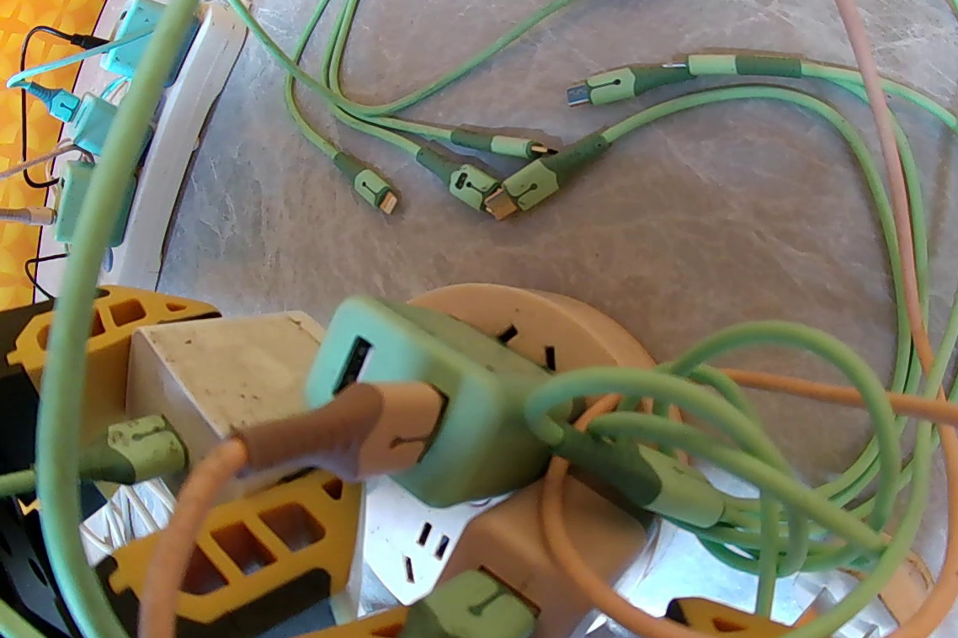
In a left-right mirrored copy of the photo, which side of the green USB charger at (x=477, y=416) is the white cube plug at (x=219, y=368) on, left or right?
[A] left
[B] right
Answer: [B] right
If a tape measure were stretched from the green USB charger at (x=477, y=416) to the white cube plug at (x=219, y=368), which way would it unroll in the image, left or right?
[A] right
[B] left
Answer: [B] left
